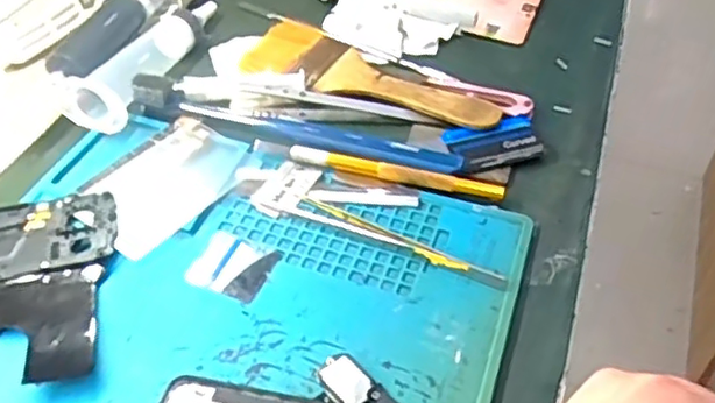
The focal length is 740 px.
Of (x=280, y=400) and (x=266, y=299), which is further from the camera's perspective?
(x=266, y=299)

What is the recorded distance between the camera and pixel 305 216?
0.373m

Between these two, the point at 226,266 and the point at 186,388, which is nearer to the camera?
the point at 186,388

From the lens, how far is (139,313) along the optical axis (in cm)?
33.2

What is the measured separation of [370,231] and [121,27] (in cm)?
22.5

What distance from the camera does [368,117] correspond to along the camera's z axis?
1.413 feet

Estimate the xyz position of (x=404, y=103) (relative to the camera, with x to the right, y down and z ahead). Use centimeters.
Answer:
(2.8, -5.9, 43.7)

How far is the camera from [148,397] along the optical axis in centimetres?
30.4

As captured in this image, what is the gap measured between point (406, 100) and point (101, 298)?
20.5cm

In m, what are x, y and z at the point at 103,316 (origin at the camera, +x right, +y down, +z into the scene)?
(-0.111, 0.050, 0.329)

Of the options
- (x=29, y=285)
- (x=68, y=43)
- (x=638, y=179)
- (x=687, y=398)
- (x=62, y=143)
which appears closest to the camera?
(x=687, y=398)

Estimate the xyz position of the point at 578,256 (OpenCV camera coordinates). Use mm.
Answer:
(109, 27, 359)

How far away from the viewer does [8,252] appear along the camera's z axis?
351 mm

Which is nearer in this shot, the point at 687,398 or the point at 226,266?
the point at 687,398

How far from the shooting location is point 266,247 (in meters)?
0.364

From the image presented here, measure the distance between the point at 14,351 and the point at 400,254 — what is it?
17.3cm

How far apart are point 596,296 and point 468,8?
0.930 meters

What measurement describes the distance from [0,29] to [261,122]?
206 millimetres

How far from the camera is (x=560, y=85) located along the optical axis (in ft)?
1.511

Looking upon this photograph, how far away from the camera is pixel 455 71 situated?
0.469 metres

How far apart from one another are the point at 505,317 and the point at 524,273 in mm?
27

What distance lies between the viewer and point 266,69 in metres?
0.456

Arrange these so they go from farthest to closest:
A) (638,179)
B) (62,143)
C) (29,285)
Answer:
(638,179)
(62,143)
(29,285)
